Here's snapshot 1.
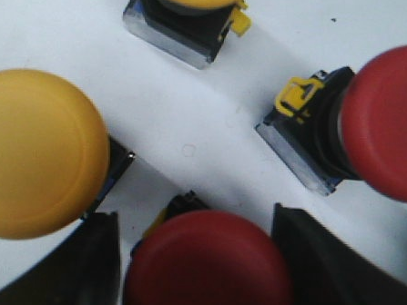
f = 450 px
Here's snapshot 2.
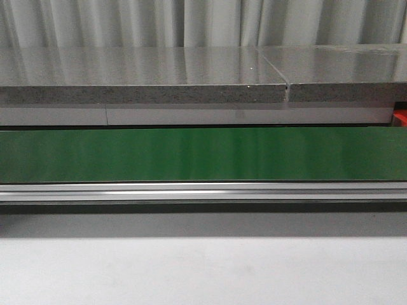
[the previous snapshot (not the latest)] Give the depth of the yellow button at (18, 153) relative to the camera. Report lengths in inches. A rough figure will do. 4
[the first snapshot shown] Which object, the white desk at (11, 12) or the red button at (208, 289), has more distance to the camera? white desk
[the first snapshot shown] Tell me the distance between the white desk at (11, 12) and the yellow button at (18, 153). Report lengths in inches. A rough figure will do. 4
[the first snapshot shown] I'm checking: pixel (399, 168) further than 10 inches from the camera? no
